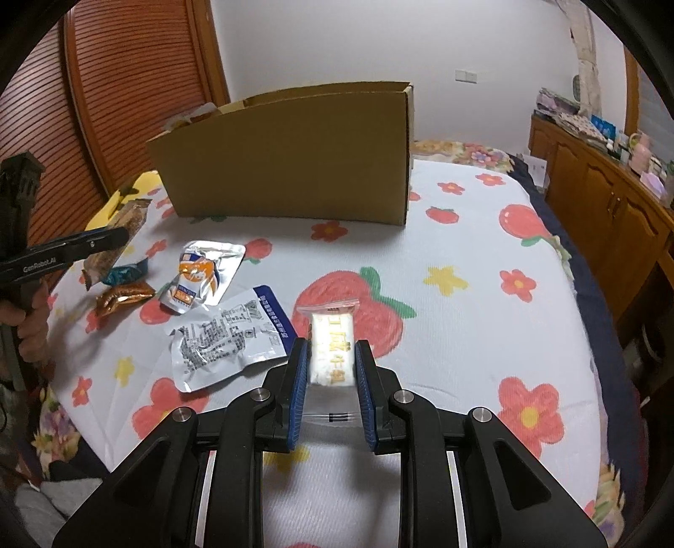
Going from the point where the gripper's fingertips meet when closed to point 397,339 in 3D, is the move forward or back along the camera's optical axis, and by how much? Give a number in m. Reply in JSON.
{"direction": "forward", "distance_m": 0.022}

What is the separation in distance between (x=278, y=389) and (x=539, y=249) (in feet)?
0.815

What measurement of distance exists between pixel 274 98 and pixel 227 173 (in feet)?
0.786

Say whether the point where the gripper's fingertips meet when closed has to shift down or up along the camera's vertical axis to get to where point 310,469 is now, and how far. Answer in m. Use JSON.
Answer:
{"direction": "down", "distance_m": 0.057}

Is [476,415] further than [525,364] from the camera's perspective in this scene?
No

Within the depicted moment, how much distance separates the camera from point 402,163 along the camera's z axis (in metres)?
0.186

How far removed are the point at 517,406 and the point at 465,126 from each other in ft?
7.053

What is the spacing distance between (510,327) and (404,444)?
12.8 centimetres

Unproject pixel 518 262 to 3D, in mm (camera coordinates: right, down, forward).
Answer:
(161, -14, 180)

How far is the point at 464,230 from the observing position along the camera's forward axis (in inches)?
8.57

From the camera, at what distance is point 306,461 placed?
0.344 ft

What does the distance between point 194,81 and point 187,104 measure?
0.448 feet

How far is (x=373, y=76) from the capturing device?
1480 millimetres

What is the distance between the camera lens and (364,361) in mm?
97

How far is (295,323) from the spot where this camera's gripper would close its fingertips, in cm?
4.7

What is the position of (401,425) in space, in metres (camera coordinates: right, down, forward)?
(0.021, 0.044, 0.067)

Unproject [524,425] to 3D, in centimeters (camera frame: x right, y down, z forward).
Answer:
(10.7, 8.0, 9.5)

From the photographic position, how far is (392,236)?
22.3cm

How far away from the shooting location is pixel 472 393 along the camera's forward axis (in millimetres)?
118

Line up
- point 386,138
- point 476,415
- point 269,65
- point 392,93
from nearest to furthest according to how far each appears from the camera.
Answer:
point 476,415 → point 392,93 → point 386,138 → point 269,65

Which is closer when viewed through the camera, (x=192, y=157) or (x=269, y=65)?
(x=192, y=157)

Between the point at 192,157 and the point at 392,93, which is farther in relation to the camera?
the point at 192,157

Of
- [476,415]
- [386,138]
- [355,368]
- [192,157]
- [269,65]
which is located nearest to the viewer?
[476,415]

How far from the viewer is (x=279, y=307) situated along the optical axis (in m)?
0.179

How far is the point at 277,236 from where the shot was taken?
0.243 m

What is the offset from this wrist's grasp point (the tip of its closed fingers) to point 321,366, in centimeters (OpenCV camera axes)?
(-0.5, 0.0, -2.3)

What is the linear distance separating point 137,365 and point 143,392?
0.088ft
